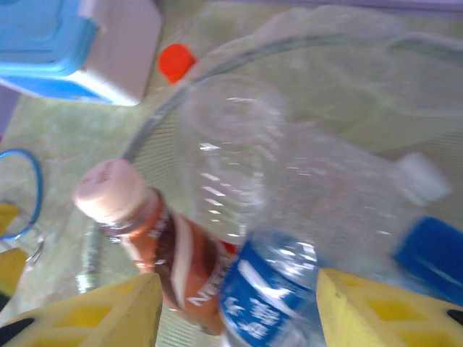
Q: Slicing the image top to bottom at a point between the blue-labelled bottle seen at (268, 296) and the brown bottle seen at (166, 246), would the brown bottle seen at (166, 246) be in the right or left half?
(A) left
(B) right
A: A
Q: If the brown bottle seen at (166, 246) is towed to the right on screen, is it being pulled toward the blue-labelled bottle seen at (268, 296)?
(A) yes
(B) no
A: A
